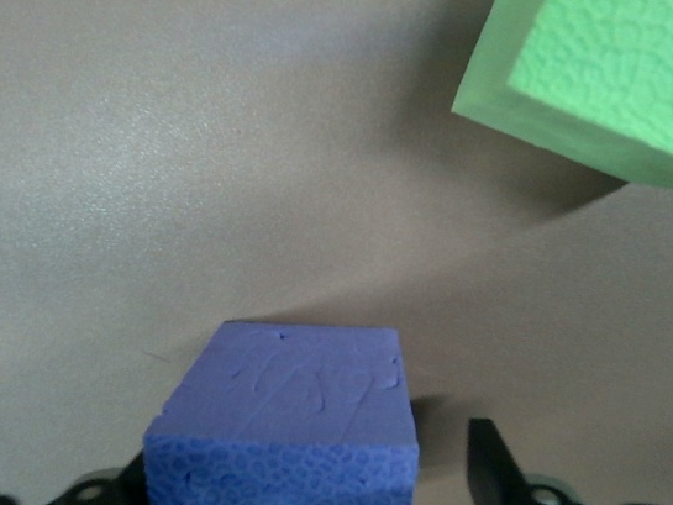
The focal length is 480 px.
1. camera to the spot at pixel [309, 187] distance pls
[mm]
147 mm.
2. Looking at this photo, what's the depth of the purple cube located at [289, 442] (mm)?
99 mm.
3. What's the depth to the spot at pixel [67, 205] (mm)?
154 mm.
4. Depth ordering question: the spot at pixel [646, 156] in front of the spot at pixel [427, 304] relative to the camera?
Yes.
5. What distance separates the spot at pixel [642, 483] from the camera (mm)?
167 mm.
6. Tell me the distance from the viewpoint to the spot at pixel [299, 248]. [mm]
152 mm.
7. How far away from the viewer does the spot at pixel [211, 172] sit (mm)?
148 mm.
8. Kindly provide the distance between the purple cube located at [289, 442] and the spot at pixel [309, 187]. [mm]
76 mm.
